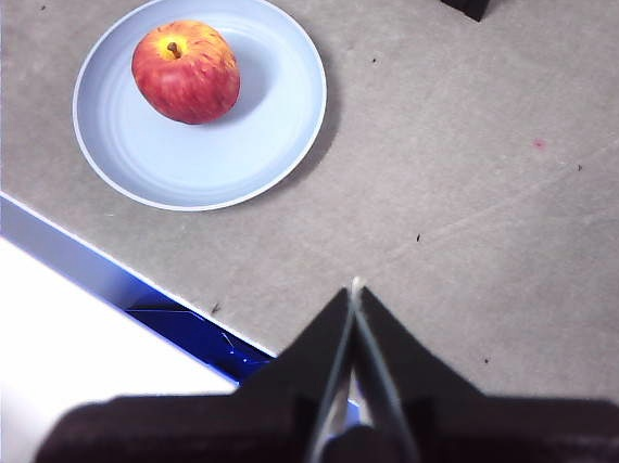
Which one is the better candidate to cover up the other by being placed over it, the blue plate at 167,164 or the apple?
Answer:
the blue plate
For a grab at the centre of this view, which way would the grab be too far relative to the apple, right or left?
Answer:
right
Which would take fewer copies to span the length of a table: the apple or the blue plate at 167,164?
Answer:
the blue plate
Sharing only one half of the picture, left or right, which half would mostly leave out the apple?
Answer:
right
